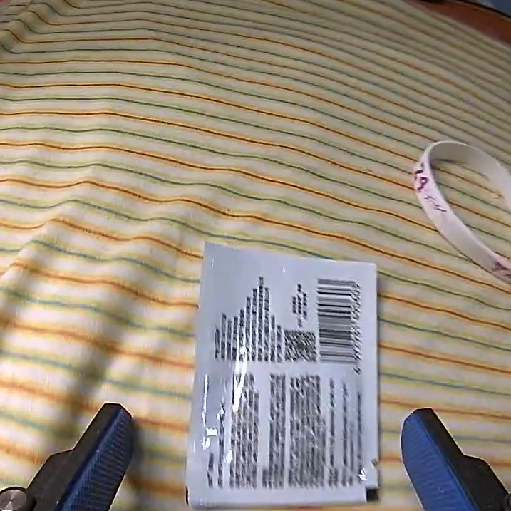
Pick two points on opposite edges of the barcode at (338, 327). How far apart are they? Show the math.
True size: about 2.7 cm
Endpoints: (338, 280), (338, 362)
Apparent size = 362 - 280 = 82 px
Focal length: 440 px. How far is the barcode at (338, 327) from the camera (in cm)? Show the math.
Depth = focal length * true size / apparent size = 440 * 2.7 / 82 = 14.5 cm
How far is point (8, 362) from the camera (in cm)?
11.4
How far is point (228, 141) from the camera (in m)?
0.161
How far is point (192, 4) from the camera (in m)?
0.195
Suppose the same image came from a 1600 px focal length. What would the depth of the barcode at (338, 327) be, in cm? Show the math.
Depth = focal length * true size / apparent size = 1600 * 2.7 / 82 = 52.7 cm
